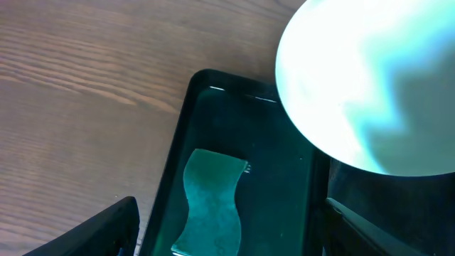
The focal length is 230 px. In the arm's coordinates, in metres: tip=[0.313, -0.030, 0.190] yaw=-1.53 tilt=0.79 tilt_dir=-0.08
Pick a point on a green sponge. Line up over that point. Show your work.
Green sponge: at (210, 235)
Spot straight below the gripper: (210, 207)
Offset right in the picture ≈ 0.002 m
Offset up in the picture ≈ -0.029 m
Picture right, in the arm's axes = (cos(yaw), sin(yaw)) = (cos(-1.53), sin(-1.53)) = (0.041, -0.999)
Picture up, in the arm's axes = (-sin(yaw), cos(yaw)) = (0.999, 0.041)
Move = offset right × picture right + offset up × picture up = 0.002 × (0.041, -0.999) + (-0.029) × (0.999, 0.041) = (-0.029, -0.003) m
New position = tip + move = (0.313, -0.030) + (-0.029, -0.003) = (0.284, -0.033) m
Distance to move = √((-0.029)² + (-0.003)²) = 0.029 m
Lined up already (within 0.02 m)? 0.029 ≥ 0.02, so no
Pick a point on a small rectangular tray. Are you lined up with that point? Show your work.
Small rectangular tray: at (236, 124)
Spot straight below the gripper: (210, 207)
Offset right in the picture ≈ 0.033 m
Offset up in the picture ≈ 0.108 m
Picture right, in the arm's axes = (cos(yaw), sin(yaw)) = (cos(-1.53), sin(-1.53)) = (0.041, -0.999)
Picture up, in the arm's axes = (-sin(yaw), cos(yaw)) = (0.999, 0.041)
Move = offset right × picture right + offset up × picture up = 0.033 × (0.041, -0.999) + 0.108 × (0.999, 0.041) = (0.109, -0.029) m
New position = tip + move = (0.313, -0.030) + (0.109, -0.029) = (0.422, -0.059) m
Distance to move = √(0.109² + (-0.029)²) = 0.113 m
Lined up (within 0.02 m)? 0.113 ≥ 0.02, so no
